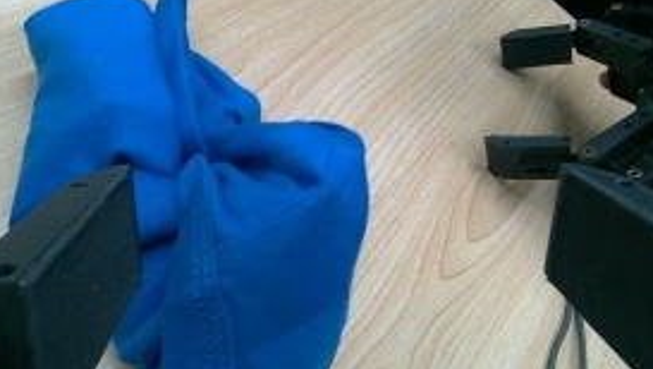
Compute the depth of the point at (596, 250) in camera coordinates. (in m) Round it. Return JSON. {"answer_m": 0.09}
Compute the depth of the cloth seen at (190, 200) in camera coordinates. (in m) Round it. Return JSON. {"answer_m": 0.13}
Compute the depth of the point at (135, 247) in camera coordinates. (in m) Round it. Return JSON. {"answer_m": 0.09}
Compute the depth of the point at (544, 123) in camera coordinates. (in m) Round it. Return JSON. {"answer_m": 0.33}
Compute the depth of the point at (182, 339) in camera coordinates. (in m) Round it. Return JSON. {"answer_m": 0.12}
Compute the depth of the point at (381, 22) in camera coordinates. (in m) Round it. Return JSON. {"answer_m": 0.31}
